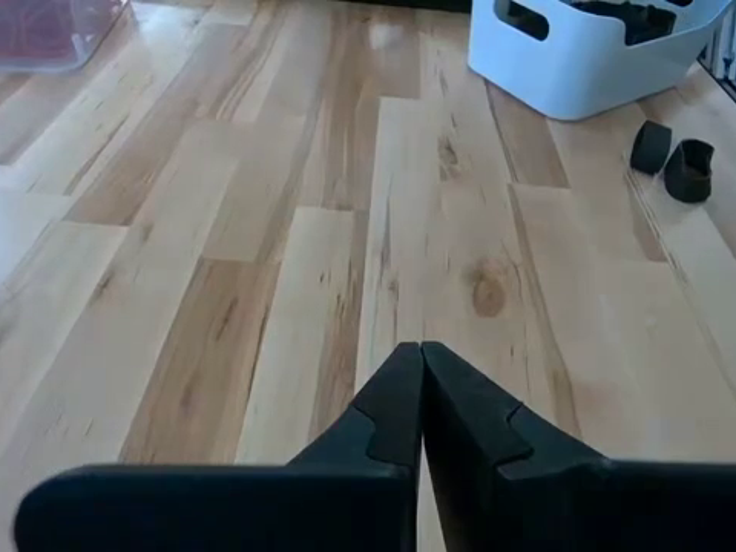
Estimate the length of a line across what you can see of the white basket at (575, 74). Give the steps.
Real size ≈ 19.2 cm
Opposite edges: (469, 59), (695, 59)
Size in pixels = 695 - 469 = 226 px
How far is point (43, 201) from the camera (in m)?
0.282
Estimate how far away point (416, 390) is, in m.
0.080
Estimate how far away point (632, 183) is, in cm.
33.9
